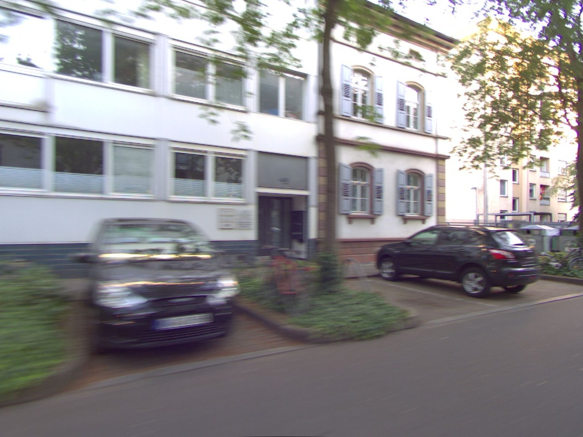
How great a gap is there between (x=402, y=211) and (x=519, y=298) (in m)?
7.62

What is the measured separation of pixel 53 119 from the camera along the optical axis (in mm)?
8821

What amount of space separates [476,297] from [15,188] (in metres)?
10.9

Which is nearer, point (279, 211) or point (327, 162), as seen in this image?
point (327, 162)

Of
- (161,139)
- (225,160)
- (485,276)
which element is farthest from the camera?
(225,160)

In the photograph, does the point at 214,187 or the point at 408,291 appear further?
the point at 214,187

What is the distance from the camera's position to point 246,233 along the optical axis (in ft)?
37.8

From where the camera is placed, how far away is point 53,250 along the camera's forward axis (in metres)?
8.77

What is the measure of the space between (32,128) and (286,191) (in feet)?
24.0

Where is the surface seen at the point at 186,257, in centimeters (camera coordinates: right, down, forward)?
(-147, 53, 499)

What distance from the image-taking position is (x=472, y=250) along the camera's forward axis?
8.28 m

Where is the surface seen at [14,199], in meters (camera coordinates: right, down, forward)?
(-6.56, -0.43, 8.40)

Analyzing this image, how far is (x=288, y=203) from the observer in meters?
13.6

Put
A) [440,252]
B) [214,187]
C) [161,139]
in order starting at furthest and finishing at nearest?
[214,187] > [161,139] > [440,252]

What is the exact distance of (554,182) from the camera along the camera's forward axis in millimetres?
34853

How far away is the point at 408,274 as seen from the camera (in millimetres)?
11065

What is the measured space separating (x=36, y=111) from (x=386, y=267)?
9912 millimetres

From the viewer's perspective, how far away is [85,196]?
9.15m

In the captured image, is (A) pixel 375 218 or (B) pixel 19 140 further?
(A) pixel 375 218

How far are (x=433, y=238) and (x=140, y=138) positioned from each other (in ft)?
27.2

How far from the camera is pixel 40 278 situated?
527 cm

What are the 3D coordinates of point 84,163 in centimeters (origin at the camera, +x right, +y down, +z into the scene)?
(-772, -198, 1328)

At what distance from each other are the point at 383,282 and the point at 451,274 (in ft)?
5.53
